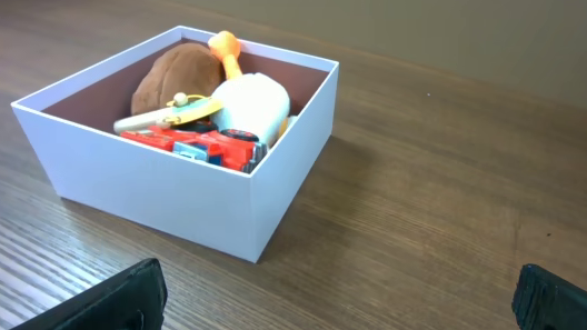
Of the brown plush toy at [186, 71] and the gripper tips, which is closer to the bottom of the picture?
The gripper tips.
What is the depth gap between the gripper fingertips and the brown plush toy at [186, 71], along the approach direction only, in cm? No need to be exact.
25 cm.
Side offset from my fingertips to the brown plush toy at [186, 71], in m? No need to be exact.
Left: 0.15 m.
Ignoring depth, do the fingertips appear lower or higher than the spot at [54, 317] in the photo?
Higher.
